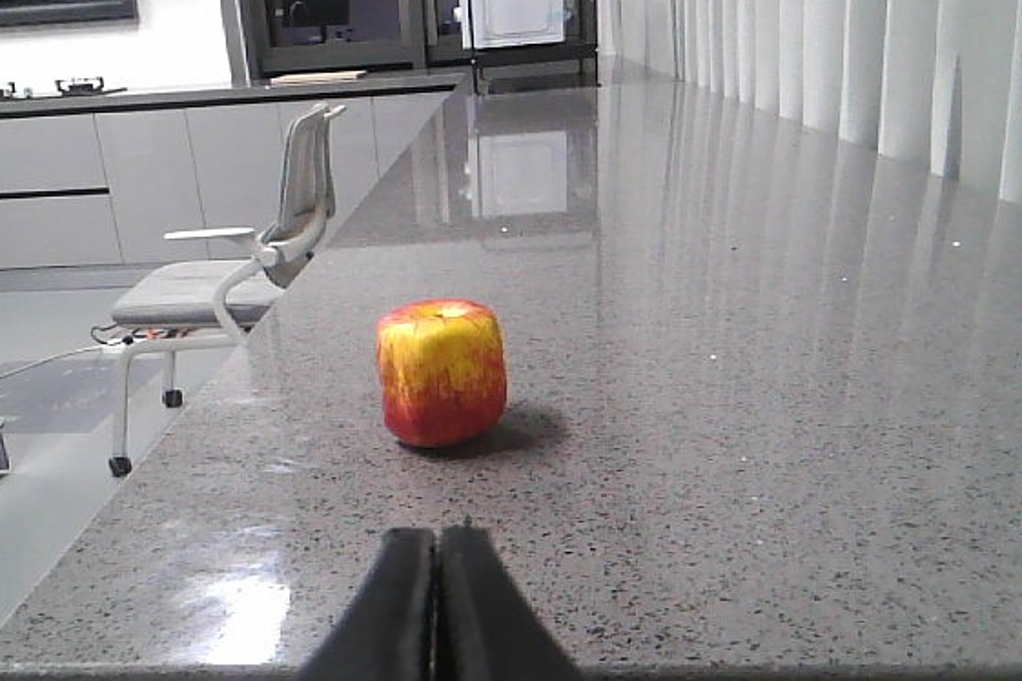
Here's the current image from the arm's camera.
the apple @ (x=441, y=346) real width ... 5.9cm.
the apple @ (x=441, y=346) observed depth ... 42.0cm.
